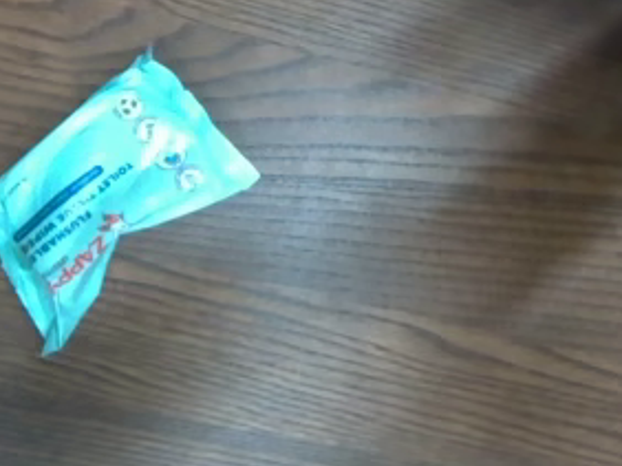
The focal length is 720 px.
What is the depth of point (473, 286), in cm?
37.8
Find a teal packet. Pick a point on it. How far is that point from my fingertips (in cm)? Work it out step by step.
Where the fingertips would meet: pixel (295, 416), depth ≈ 9.5 cm
Teal packet: pixel (135, 162), depth ≈ 32.8 cm
Forward = object depth − fingertip depth = 32.8 − 9.5 = 23.3 cm
Right of the fingertips ≈ -7.5 cm
Down from the fingertips ≈ -3.4 cm
Distance = √(forward² + right² + down²) = √(23.3² + (-7.5)² + (-3.4)²) = 24.7 cm
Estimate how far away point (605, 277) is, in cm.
39.2
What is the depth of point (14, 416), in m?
0.334
